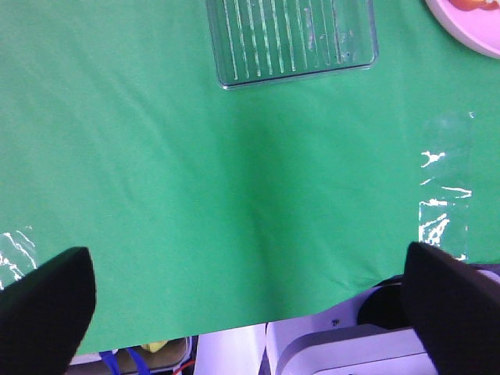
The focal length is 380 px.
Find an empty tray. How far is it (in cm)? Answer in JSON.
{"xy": [294, 40], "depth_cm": 36.4}
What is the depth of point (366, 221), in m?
0.377
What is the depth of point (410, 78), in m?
0.373
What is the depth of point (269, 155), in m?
0.371
